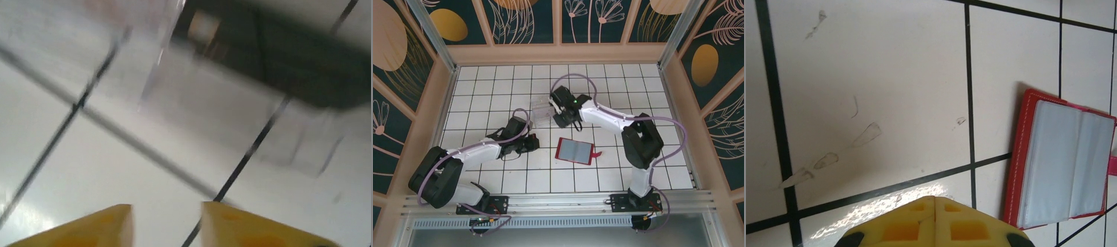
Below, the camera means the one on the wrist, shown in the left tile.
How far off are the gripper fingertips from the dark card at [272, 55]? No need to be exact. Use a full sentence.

The gap between the jaw tips and the dark card at [272, 55] is about 12 centimeters.

